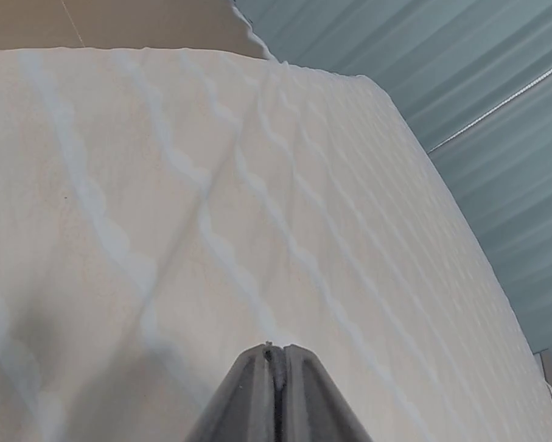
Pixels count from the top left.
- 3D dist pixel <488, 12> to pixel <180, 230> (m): 1.526
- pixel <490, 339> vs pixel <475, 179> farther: pixel <475, 179>
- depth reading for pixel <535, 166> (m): 1.116
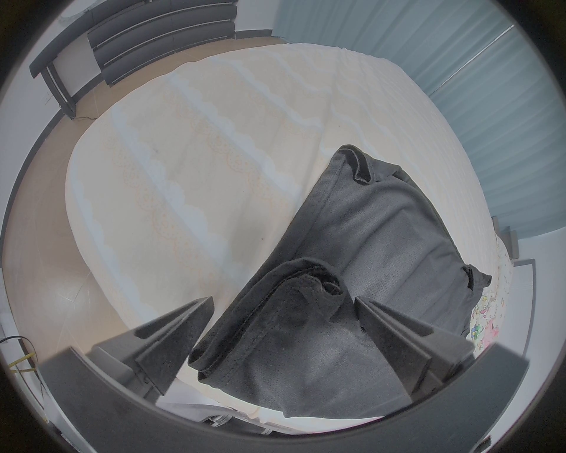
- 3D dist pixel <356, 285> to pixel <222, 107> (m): 0.218
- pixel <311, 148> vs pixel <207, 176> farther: pixel <311, 148>
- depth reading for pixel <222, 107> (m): 0.130
